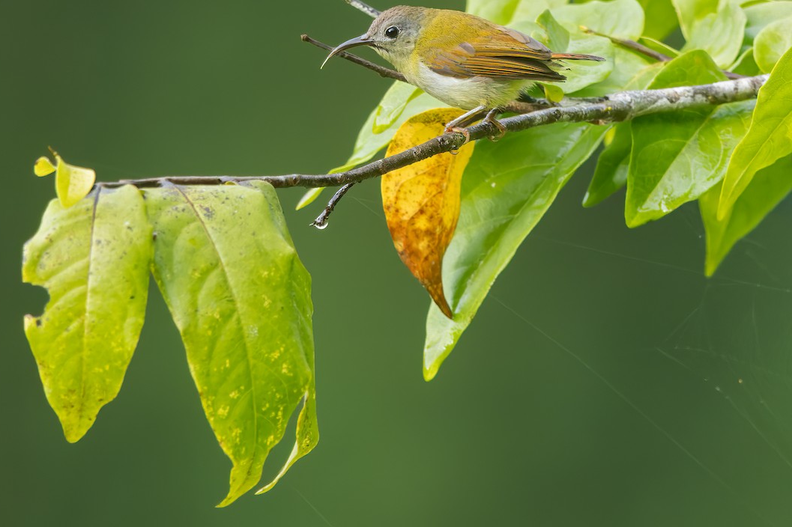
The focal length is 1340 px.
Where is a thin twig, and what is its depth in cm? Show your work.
Position in the image: (486, 129)
Edge pixels: (104, 187), (765, 79)
Span in the image = √((765 - 104)² + (187 - 79)²) = 670 px
Real span ≈ 23.9 cm
Depth = focal length · real span / span in the image = 1340 · 23.9 / 670 = 47.8 cm
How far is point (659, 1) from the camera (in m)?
0.64
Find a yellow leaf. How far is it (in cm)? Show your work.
Position in the image: (425, 200)
Edge pixels: (425, 112), (440, 308)
Span in the image = √((440 - 425)² + (308 - 112)²) = 197 px
Real span ≈ 6.9 cm
Depth = focal length · real span / span in the image = 1340 · 6.9 / 197 = 46.9 cm
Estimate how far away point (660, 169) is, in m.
0.48
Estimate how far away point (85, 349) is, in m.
0.38
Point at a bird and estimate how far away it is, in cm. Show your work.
Position in the image: (461, 59)
Edge pixels: (337, 46), (602, 59)
Span in the image = √((602 - 337)² + (59 - 46)²) = 265 px
Real span ≈ 11.0 cm
Depth = focal length · real span / span in the image = 1340 · 11.0 / 265 = 55.6 cm
